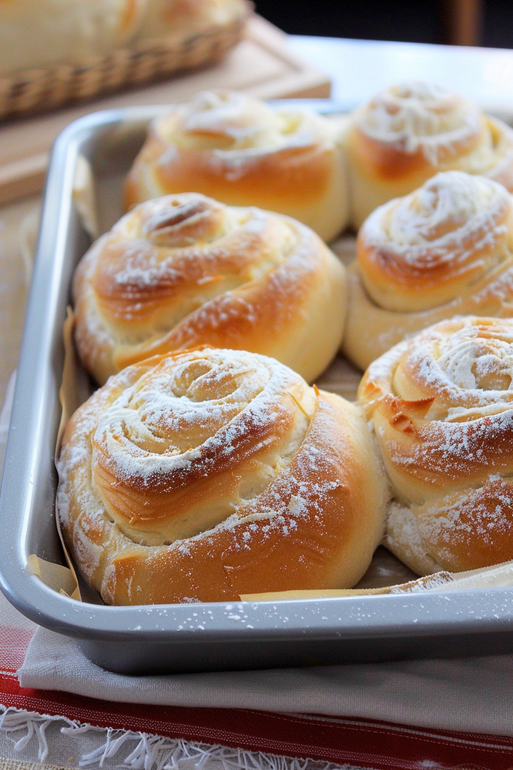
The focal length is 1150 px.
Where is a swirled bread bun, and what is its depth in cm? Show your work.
Position in the image: (218, 482)
Opposite edges: (59, 477), (387, 487)
Apparent span = √((387 − 59)² + (487 − 477)²) = 328 px
Physical span ≈ 11.0 cm
Depth = focal length × physical span ÷ apparent span = 1150 × 11.0 ÷ 328 = 38.6 cm
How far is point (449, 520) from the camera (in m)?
0.39
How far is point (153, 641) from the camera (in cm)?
34.3
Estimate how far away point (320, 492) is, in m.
0.38
